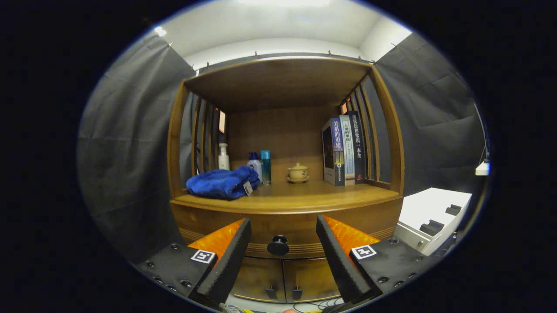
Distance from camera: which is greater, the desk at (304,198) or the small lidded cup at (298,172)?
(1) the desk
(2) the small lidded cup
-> 2
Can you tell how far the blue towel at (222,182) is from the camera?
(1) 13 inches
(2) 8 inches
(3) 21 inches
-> 1
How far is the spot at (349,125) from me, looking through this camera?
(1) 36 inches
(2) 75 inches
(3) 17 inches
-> 3
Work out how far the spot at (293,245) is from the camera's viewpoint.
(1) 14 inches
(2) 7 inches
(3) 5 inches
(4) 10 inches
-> 4
